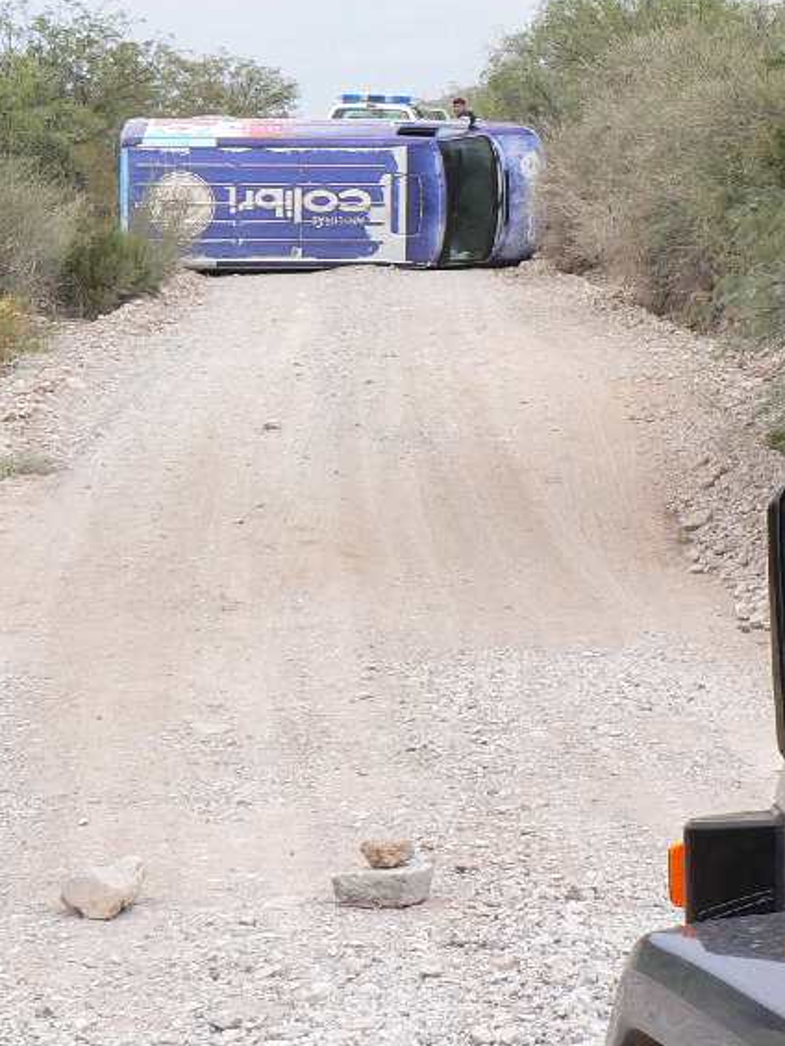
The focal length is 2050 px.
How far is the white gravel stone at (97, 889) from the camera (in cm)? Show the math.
Edge pixels: (59, 901), (144, 883)
Actual size ≈ 27.7 cm
Size in pixels = √((144 − 59)² + (901 − 883)²) = 87 px
Depth = focal length × actual size / size in pixels = 2050 × 27.7 / 87 = 652.7 cm
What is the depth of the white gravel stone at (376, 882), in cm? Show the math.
Edge pixels: (333, 895), (433, 882)
Actual size ≈ 32.2 cm
Size in pixels = √((433 − 333)² + (895 − 882)²) = 101 px
Depth = focal length × actual size / size in pixels = 2050 × 32.2 / 101 = 653.6 cm
